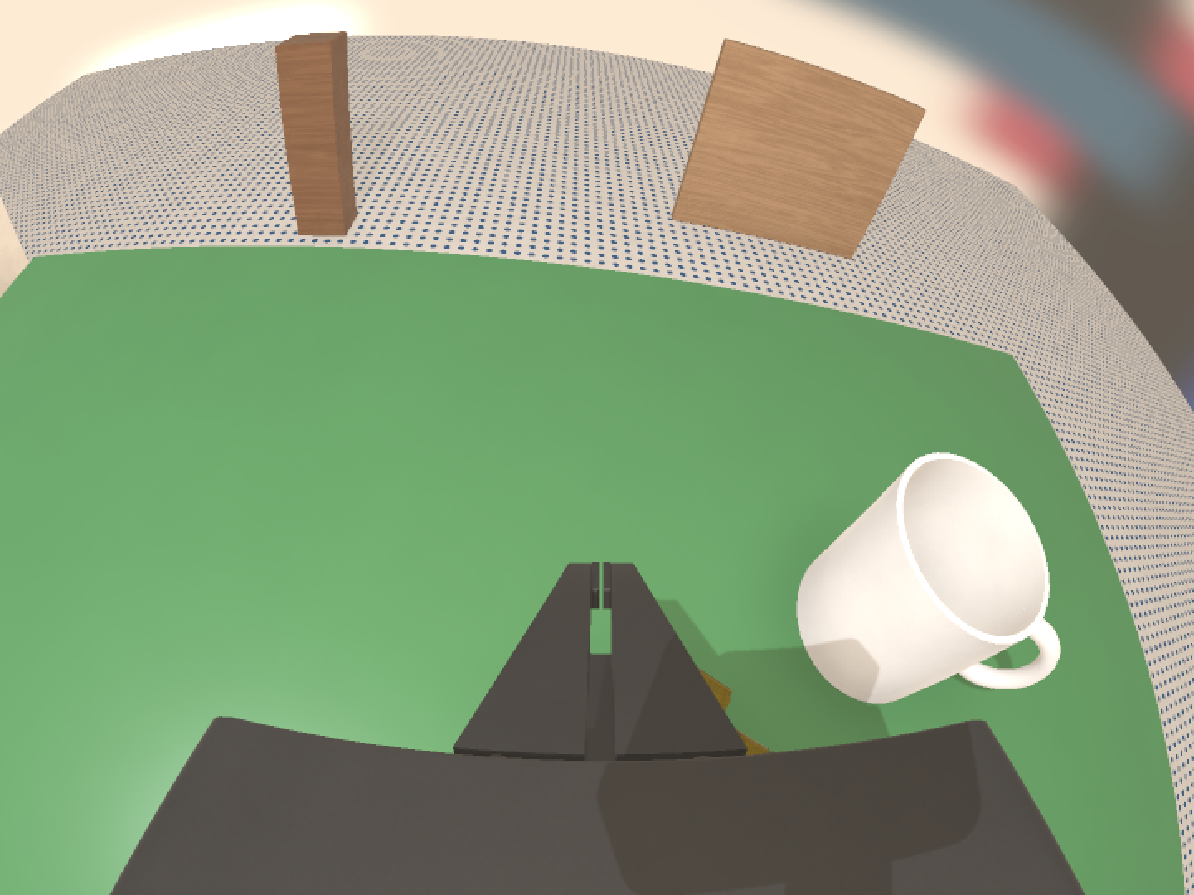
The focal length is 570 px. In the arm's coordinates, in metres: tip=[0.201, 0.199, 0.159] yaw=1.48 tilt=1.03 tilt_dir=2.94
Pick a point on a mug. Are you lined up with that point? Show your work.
Mug: at (894, 612)
Spot straight below the gripper: (569, 641)
Gap right in the picture ≈ 0.110 m
Gap up in the picture ≈ -0.009 m (measured in the arm's xy plane; from this camera angle, the point appears above the landing spot)
Picture right, in the arm's axes = (cos(yaw), sin(yaw)) = (cos(1.48), sin(1.48)) = (0.091, 0.996)
Picture up, in the arm's axes = (-sin(yaw), cos(yaw)) = (-0.996, 0.091)
Move = gap right * picture right + gap up * picture up = 0.110 * (0.091, 0.996) + (-0.009) * (-0.996, 0.091) = (0.019, 0.109) m
New position = tip + move = (0.201, 0.199) + (0.019, 0.109) = (0.220, 0.308) m
Length of the move = sqrt(0.019^2 + 0.109^2) = 0.111 m
Lined up (within 0.02 m)? 0.111 >= 0.02, so no
